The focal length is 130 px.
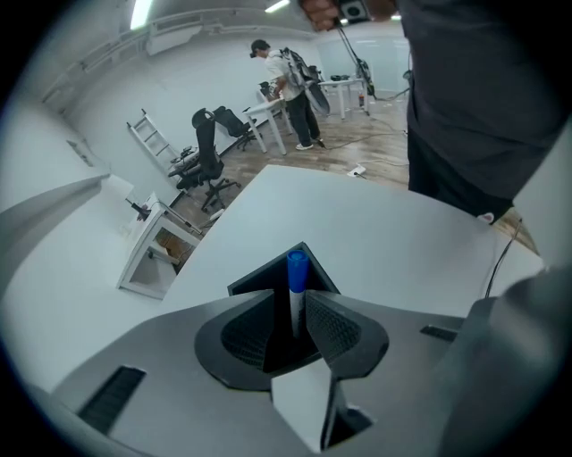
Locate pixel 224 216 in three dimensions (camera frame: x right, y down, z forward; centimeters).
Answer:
(-16.6, -2.9, 33.4)

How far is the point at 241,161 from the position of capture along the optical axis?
7.202 ft

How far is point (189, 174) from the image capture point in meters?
1.243

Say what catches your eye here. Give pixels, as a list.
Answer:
- blue cap (295, 279)

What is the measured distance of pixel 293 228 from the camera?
0.258m

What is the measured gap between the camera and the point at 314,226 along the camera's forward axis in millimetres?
247

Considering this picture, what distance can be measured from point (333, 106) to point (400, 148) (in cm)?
238.4

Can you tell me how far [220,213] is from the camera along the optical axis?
1.491 m

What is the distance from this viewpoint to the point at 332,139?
169.1 cm

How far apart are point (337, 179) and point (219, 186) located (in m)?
1.859

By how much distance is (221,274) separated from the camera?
0.830ft

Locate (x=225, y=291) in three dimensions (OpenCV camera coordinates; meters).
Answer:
(-0.120, 0.124, 0.231)

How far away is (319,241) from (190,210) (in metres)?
2.336

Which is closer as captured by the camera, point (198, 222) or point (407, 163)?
point (407, 163)

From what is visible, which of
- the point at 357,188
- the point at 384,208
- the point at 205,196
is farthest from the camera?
the point at 205,196

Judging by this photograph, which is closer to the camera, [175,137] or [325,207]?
[325,207]

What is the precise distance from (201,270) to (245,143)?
3.038 m

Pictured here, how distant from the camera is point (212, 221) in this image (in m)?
1.522
